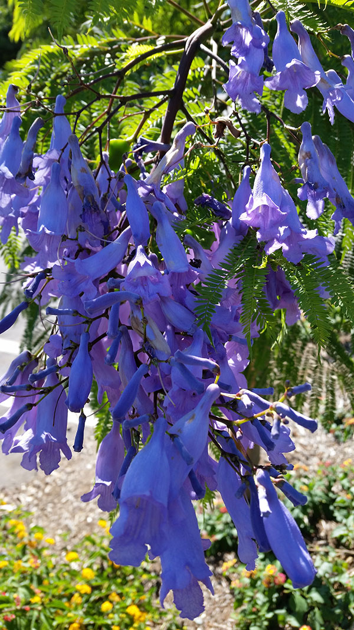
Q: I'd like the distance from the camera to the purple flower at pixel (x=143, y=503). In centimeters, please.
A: 26.8 cm
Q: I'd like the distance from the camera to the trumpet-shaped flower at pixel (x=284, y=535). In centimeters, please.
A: 26.8 cm
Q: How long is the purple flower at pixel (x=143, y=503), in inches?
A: 1.8 in
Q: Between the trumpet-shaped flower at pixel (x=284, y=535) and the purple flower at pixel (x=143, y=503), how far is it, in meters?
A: 0.046 m
